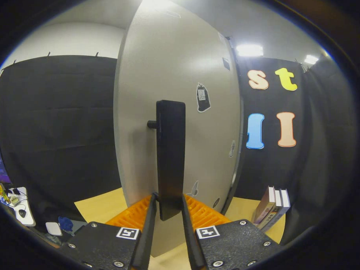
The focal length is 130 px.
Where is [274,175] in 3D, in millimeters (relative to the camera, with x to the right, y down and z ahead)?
(683, 321, 671)

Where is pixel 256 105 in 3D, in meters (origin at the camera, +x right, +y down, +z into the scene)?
(0.532, -0.238, 0.744)

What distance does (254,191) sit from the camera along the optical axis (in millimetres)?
742

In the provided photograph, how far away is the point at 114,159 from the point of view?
696 millimetres

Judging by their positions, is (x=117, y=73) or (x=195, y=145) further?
(x=195, y=145)

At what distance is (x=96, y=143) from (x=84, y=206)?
44.8cm

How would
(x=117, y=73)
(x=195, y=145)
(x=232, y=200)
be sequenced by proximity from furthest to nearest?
1. (x=232, y=200)
2. (x=195, y=145)
3. (x=117, y=73)

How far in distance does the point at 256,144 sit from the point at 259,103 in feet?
1.074

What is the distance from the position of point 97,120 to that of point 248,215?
1049mm

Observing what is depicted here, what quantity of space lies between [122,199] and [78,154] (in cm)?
40.9

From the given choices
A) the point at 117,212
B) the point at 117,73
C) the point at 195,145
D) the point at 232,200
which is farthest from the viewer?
the point at 232,200

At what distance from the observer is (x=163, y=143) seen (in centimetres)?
10.5

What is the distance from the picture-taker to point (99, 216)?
40.2 cm

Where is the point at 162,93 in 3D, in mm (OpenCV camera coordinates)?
(-19, -53, 131)

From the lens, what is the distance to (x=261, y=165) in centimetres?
73.5

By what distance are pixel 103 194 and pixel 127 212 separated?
30.99 inches

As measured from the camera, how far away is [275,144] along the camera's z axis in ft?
2.233

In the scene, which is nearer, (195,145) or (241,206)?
(195,145)

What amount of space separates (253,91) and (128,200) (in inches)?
37.73

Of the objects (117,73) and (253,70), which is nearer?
(117,73)

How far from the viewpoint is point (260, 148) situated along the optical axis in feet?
2.441

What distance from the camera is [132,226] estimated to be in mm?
68

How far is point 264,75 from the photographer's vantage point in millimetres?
663
